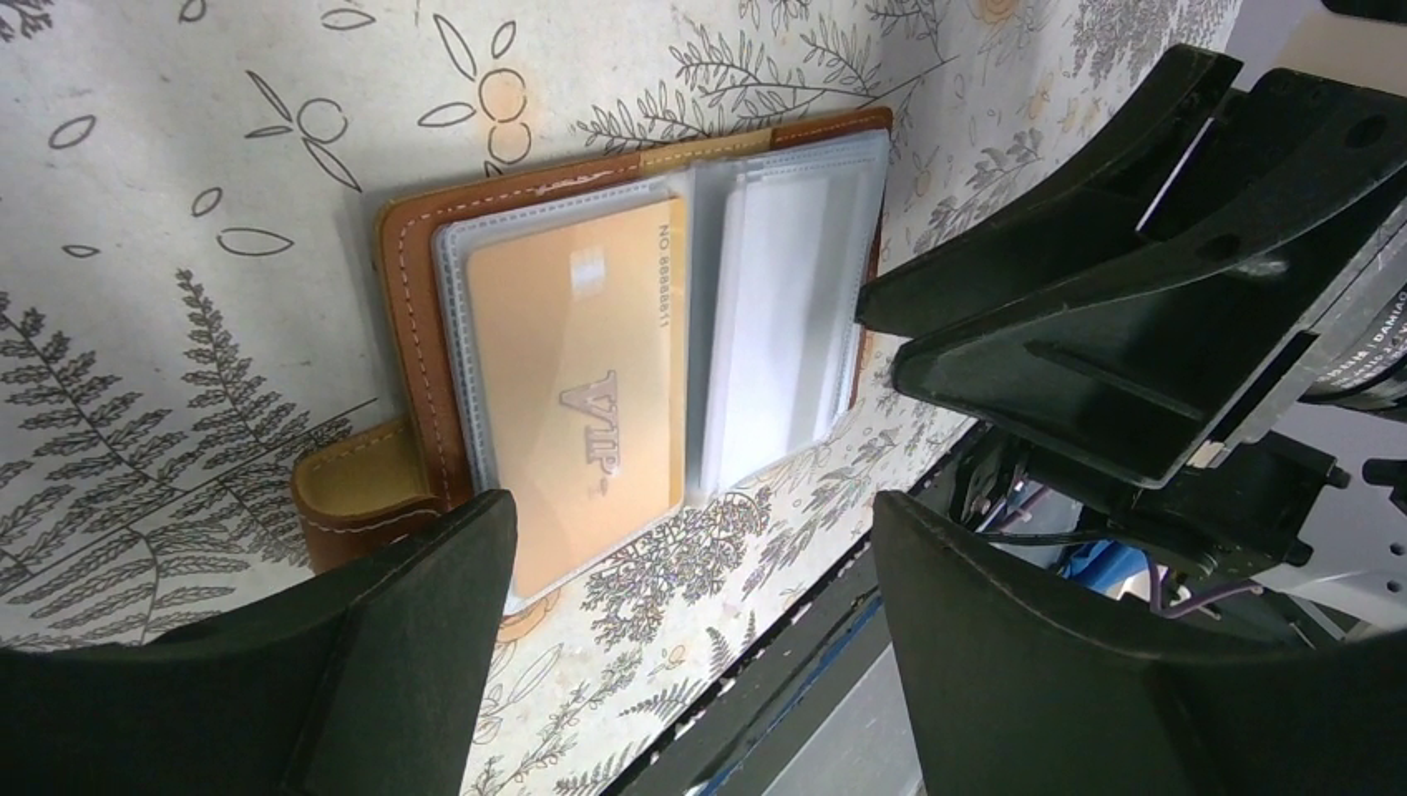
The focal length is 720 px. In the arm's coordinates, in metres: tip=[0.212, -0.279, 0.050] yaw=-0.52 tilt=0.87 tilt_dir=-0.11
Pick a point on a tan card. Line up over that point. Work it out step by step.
Tan card: pixel (578, 302)
Going straight down, the gripper lands at: (604, 440)
Gap right in the picture ≈ -0.003 m
Gap up in the picture ≈ 0.036 m
Picture right, in the arm's axes = (cos(yaw), sin(yaw)) = (cos(-0.52), sin(-0.52)) = (0.868, -0.497)
Picture up, in the arm's axes = (-sin(yaw), cos(yaw)) = (0.497, 0.868)
Move = gap right × picture right + gap up × picture up = -0.003 × (0.868, -0.497) + 0.036 × (0.497, 0.868) = (0.015, 0.033) m
Target = tip + move = (0.212, -0.279) + (0.015, 0.033) = (0.227, -0.246) m
Distance to move = √(0.015² + 0.033²) = 0.036 m
Lined up before moving (within 0.02 m)? 0.036 ≥ 0.02, so no
